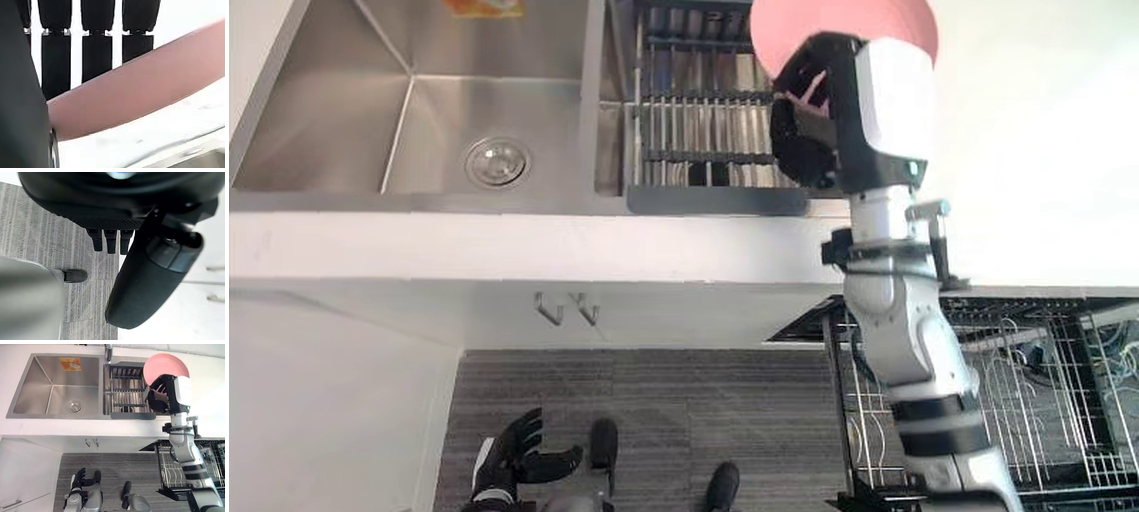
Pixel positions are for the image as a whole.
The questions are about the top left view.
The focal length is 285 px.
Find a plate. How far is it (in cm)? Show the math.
Pixel: (175, 68)
Endpoints: (161, 46), (185, 96)
Apparent size = √((185 − 161)² + (96 − 46)²) = 55 px
True size ≈ 1.9 cm
Distance from the camera = focal length × true size ÷ apparent size = 285 × 1.9 ÷ 55 = 9.8 cm
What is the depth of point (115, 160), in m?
0.519
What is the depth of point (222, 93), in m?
0.506
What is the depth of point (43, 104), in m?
0.072
